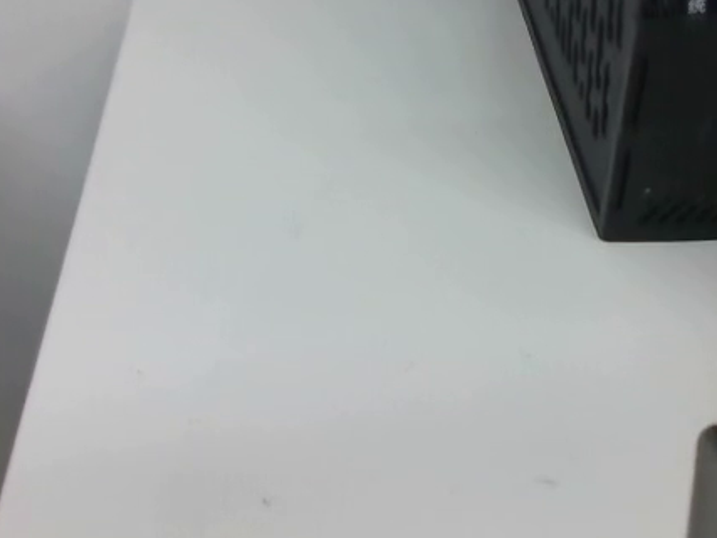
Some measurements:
Q: Tell me the distance from the viewpoint to the surface at (387, 237). Roughly is fine.
A: around 15 inches
Q: Is the surface at (435, 315) farther from the camera than the surface at (412, 110)? (yes/no)
A: no
Q: How far is the surface at (607, 63) from where the picture was taken? Roughly is fine.
A: around 15 inches
Q: Say the depth of the surface at (647, 419). Roughly is fine.
A: around 12 inches
Q: At what distance from the camera does the surface at (544, 355) appear? Roughly is fine.
A: around 13 inches
Q: How far away from the viewer does the surface at (296, 409) sit? Roughly is fine.
A: around 13 inches
